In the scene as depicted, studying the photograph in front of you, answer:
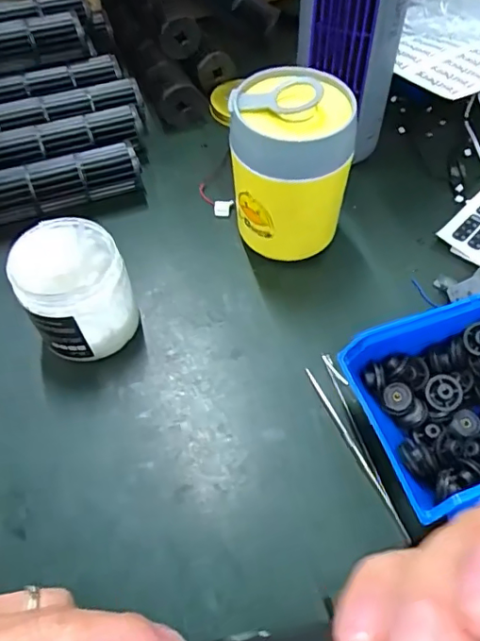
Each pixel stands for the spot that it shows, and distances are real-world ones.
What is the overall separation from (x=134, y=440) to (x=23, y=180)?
0.854 feet

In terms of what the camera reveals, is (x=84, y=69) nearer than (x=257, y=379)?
No

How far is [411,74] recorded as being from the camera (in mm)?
483

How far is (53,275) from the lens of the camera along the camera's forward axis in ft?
1.24

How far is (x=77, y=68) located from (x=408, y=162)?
36.4 cm

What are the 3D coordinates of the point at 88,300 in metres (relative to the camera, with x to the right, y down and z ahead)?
(-0.101, -0.013, 0.360)

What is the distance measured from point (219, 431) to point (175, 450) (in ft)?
0.11

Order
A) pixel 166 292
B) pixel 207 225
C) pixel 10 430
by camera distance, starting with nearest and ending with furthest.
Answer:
pixel 10 430 → pixel 166 292 → pixel 207 225

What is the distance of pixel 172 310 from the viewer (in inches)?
17.60

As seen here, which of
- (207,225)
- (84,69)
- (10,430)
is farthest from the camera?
(84,69)

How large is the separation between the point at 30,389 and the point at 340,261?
10.68 inches

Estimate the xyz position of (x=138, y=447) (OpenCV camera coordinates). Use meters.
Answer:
(-0.070, 0.088, 0.375)

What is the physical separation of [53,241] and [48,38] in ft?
0.97

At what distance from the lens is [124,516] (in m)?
0.35

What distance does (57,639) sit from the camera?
19.5 cm

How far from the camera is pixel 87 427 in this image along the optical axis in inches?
15.32

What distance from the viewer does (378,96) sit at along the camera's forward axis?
18.53 inches

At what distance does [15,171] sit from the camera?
476mm

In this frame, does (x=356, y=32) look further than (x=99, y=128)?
No

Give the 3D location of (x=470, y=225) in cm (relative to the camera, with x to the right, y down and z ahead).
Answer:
(21.0, -8.7, 46.9)

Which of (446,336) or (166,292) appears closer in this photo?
(446,336)

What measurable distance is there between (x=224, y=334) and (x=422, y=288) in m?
0.17

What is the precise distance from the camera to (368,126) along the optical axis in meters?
0.49
